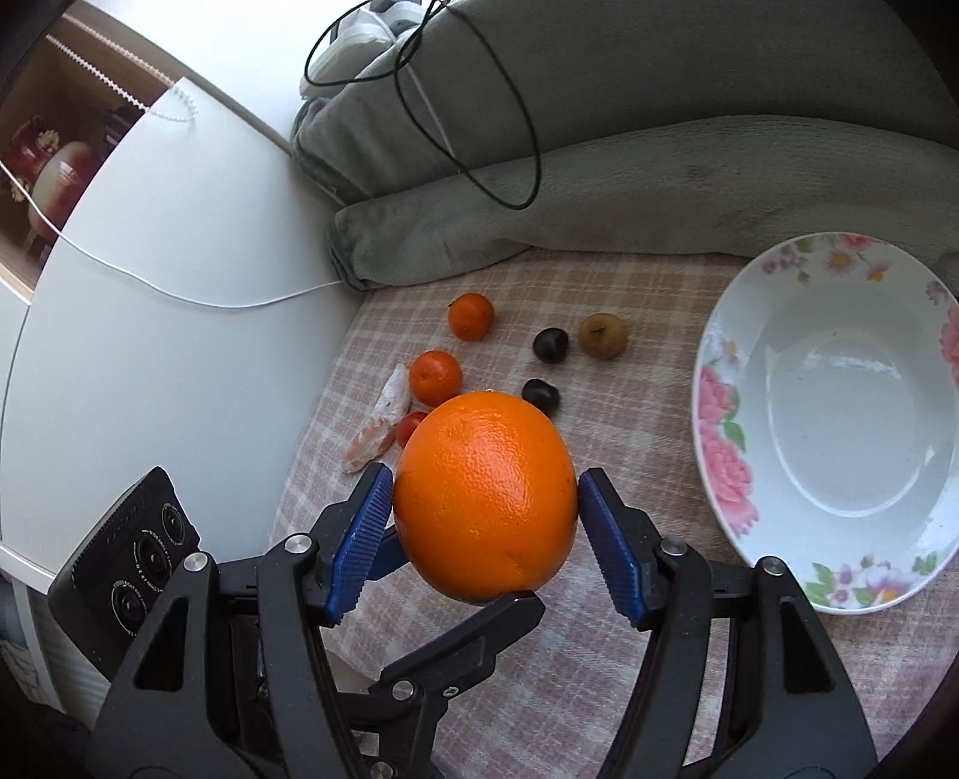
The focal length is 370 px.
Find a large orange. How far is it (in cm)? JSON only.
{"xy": [484, 491], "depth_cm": 9.8}
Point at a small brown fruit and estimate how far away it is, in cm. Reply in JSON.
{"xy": [604, 334], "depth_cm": 19.5}
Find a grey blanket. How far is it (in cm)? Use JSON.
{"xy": [694, 125], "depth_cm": 15.0}
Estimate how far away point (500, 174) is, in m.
0.251
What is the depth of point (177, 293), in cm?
29.1
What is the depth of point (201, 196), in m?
0.284
